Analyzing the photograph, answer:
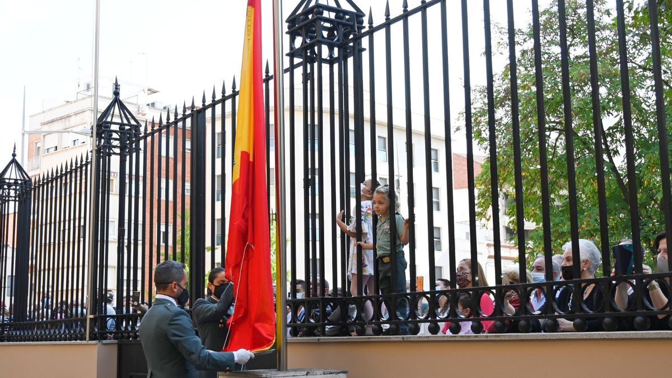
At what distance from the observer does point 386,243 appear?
5934 millimetres

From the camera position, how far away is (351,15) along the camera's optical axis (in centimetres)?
650

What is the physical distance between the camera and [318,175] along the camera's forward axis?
6457mm

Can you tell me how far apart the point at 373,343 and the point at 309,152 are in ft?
6.35

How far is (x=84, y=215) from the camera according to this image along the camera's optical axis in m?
10.8

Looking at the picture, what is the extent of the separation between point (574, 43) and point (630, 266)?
1356 centimetres

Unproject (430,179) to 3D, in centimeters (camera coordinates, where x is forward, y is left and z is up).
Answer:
(546, -64, 6)

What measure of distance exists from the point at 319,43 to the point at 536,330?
2.90 meters

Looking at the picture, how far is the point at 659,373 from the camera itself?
3906 mm

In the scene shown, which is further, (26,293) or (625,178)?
(625,178)

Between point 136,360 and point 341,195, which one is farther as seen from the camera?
point 136,360

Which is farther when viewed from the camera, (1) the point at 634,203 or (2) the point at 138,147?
(2) the point at 138,147

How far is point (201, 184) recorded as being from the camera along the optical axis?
330 inches

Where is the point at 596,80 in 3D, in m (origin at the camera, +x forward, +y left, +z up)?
(4.39, -1.42, 0.59)

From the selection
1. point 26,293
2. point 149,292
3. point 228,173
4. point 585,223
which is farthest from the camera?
point 228,173

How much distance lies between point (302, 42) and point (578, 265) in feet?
10.3

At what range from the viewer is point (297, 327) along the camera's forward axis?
6.46m

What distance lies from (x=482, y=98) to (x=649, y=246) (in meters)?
5.78

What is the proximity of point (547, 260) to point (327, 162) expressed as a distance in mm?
11921

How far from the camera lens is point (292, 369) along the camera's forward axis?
527 cm

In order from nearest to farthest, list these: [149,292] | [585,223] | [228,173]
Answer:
1. [149,292]
2. [585,223]
3. [228,173]

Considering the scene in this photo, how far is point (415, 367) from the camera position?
17.2ft

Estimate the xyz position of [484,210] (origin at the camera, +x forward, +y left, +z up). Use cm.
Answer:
(1814, -334, -49)
